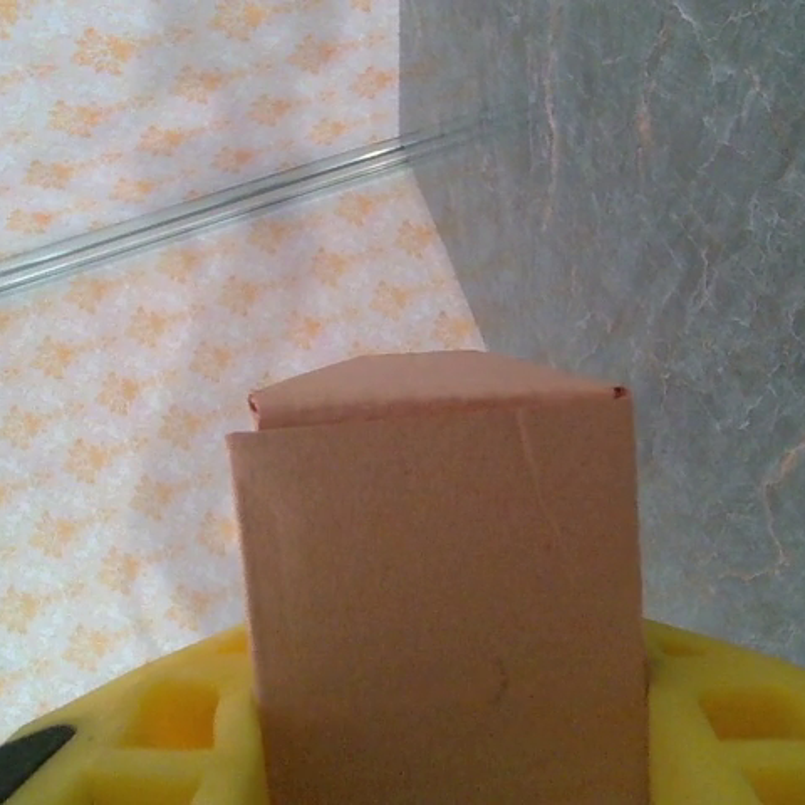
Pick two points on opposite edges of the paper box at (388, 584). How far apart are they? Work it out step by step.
Real size ~ 4.1 cm
Edges: (249, 591), (639, 573)
Apparent size = sqrt((639 - 249)**2 + (591 - 573)**2) = 390 px
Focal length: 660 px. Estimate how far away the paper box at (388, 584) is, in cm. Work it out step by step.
Depth = focal length * real size / apparent size = 660 * 4.1 / 390 = 6.9 cm
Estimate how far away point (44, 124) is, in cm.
64.2
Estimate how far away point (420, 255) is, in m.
0.907
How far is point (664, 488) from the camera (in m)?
0.467
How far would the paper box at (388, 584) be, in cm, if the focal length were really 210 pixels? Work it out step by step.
Depth = focal length * real size / apparent size = 210 * 4.1 / 390 = 2.2 cm
